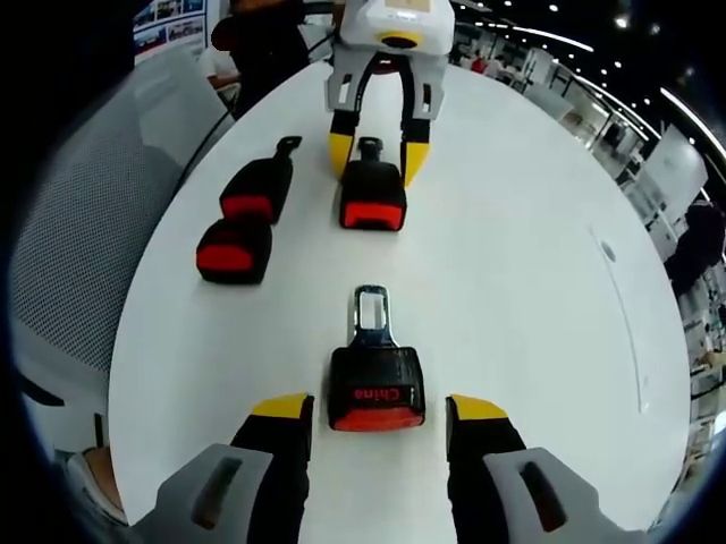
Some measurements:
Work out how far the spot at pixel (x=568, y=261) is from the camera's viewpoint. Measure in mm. The spot at pixel (x=568, y=261) sits 219 mm from the camera.
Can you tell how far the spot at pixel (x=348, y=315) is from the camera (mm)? The spot at pixel (x=348, y=315) lies at roughly 160 mm from the camera.
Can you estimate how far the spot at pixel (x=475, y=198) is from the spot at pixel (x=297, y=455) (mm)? distance from the spot at pixel (x=297, y=455) to the spot at pixel (x=475, y=198) is roughly 272 mm
